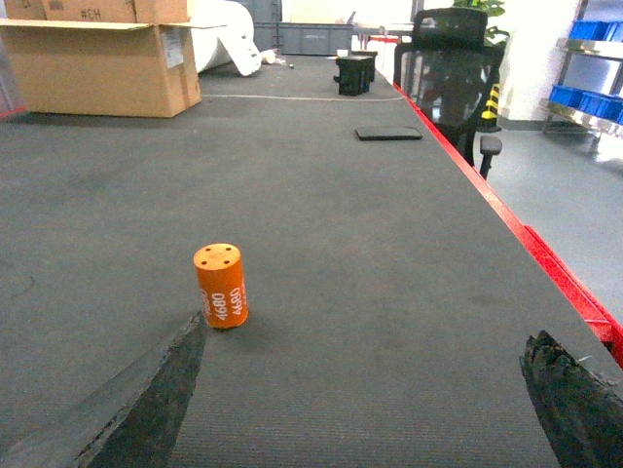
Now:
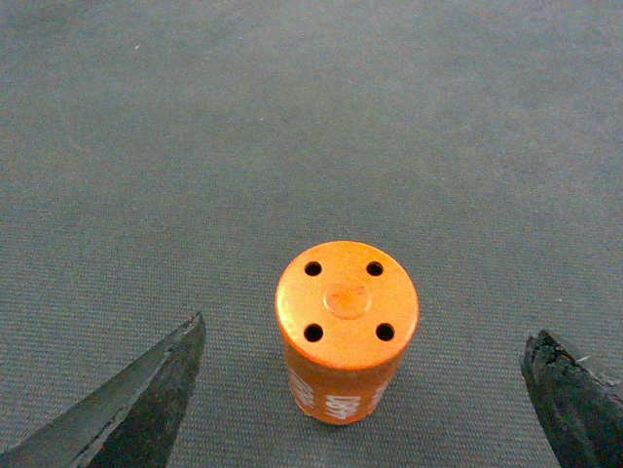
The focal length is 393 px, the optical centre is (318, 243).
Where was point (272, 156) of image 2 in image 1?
[207, 240]
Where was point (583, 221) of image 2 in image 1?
[357, 261]
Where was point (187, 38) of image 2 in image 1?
[169, 188]
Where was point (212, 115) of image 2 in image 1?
[179, 224]
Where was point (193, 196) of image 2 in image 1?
[164, 257]
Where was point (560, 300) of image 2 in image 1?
[332, 290]
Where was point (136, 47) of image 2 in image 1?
[139, 193]
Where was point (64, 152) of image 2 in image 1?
[98, 242]
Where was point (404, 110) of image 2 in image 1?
[283, 219]
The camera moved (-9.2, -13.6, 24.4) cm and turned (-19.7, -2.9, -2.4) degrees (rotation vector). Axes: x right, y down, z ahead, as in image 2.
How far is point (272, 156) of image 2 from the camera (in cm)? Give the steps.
Match in image 1: (207, 240)
Lens distortion: small
With the camera's turn undone = (207, 240) rotated by (19.7, 2.9, 2.4) degrees = (225, 95)
Disparity in y = 95 - 156 = -61 px
Pixels from centre = 95 - 243 = -148 px
Depth = (focal length × move down - pixels from centre × move ahead) / disparity = (393 × (-13.6) - (-148) × 24.4) / (-61) = (-5344.8 - (-3611.2)) / (-61) = -1733.6 / (-61) = 28.4 cm
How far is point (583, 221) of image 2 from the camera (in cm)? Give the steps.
Match in image 1: (357, 261)
Lens distortion: small
With the camera's turn undone = (357, 261) rotated by (19.7, 2.9, 2.4) degrees = (382, 124)
Disparity in x = 382 - 583 = -201 px
Pixels from centre = 382 - 318 = 64 px
Depth = (focal length × move right - pixels from centre × move ahead) / disparity = (393 × (-9.2) - 64 × 24.4) / (-201) = (-3615.6 - 1561.6) / (-201) = -5177.2 / (-201) = 25.8 cm
